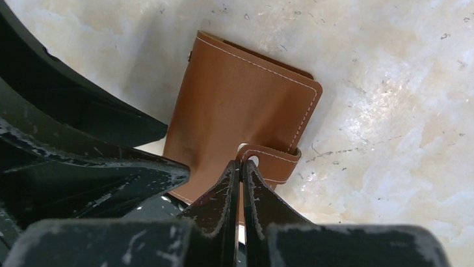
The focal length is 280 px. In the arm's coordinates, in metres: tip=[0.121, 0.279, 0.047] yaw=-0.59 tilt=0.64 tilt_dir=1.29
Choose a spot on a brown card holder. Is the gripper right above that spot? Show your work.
Brown card holder: pixel (248, 98)
Spot straight below the gripper: (255, 143)
Offset right in the picture ≈ -0.001 m
Offset up in the picture ≈ 0.032 m
Picture right, in the arm's axes = (cos(yaw), sin(yaw)) = (cos(-0.59), sin(-0.59)) = (0.831, -0.556)
Picture up, in the arm's axes = (-sin(yaw), cos(yaw)) = (0.556, 0.831)
Move = offset right × picture right + offset up × picture up = -0.001 × (0.831, -0.556) + 0.032 × (0.556, 0.831) = (0.017, 0.027) m
Goal = tip + move = (0.121, 0.279) + (0.017, 0.027) = (0.138, 0.306) m
Length of the move = √(0.017² + 0.027²) = 0.032 m
Lined up (within 0.02 m)? 0.032 ≥ 0.02, so no
